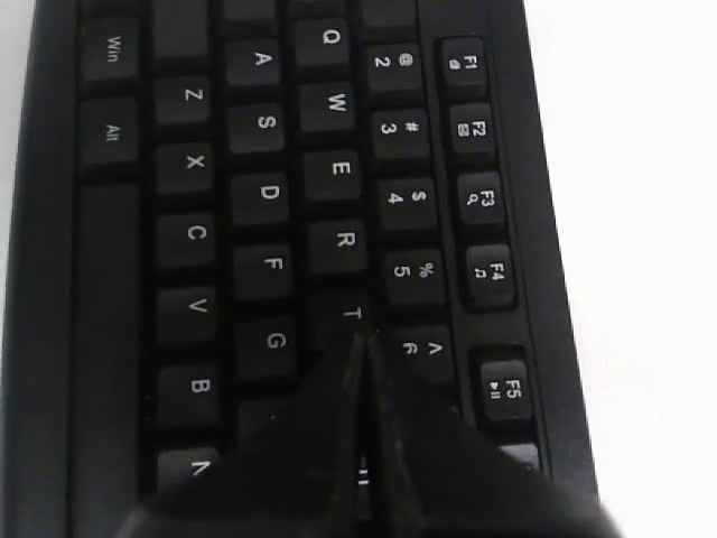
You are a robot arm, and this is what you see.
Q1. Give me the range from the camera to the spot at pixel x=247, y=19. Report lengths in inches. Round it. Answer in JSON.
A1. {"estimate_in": 6}

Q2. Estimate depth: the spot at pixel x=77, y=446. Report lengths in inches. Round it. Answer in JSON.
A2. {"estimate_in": 5}

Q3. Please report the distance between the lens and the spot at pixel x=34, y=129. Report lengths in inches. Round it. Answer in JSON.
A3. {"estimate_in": 6}

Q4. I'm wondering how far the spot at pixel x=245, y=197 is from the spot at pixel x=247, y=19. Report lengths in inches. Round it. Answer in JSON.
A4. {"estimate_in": 2}

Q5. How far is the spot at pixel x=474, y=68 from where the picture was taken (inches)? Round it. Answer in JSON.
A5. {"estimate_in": 6}

